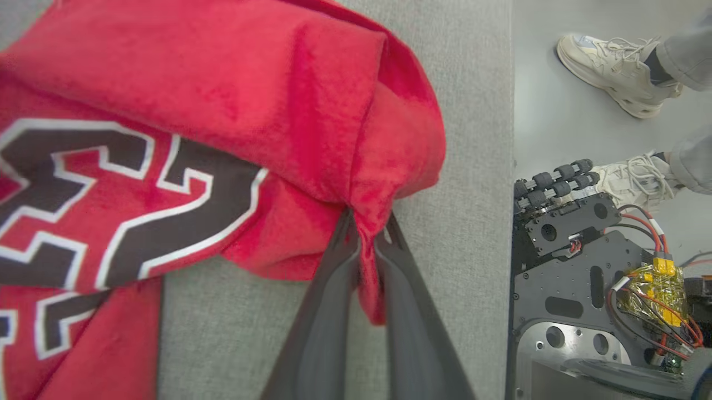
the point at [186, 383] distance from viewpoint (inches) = 4.2
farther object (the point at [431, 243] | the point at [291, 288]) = point at [431, 243]
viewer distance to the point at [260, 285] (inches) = 4.9
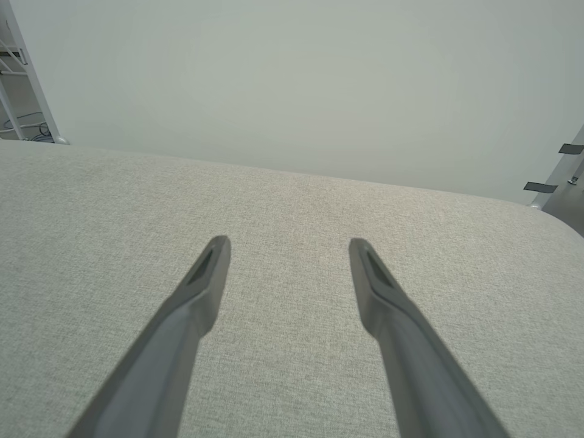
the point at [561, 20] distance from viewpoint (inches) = 18.7
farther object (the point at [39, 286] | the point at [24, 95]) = point at [24, 95]
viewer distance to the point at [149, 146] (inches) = 28.8
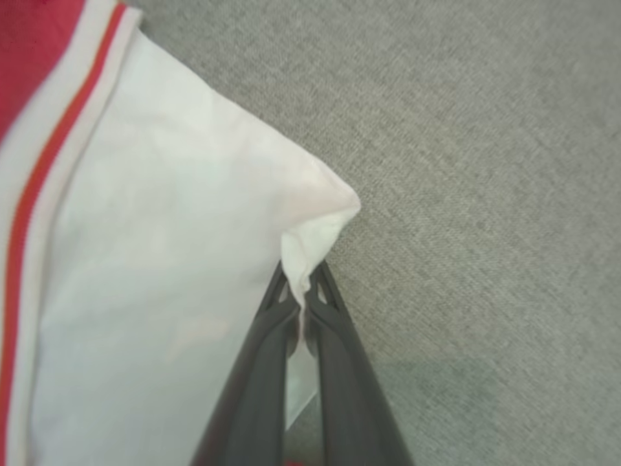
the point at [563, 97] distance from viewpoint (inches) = 5.0
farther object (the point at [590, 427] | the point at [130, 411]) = point at [590, 427]
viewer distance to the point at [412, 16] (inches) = 4.5
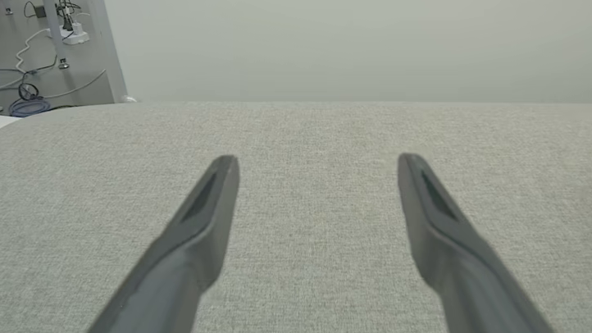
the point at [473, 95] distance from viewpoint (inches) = 27.5
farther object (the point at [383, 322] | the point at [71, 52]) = point at [71, 52]
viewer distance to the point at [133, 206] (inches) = 11.7
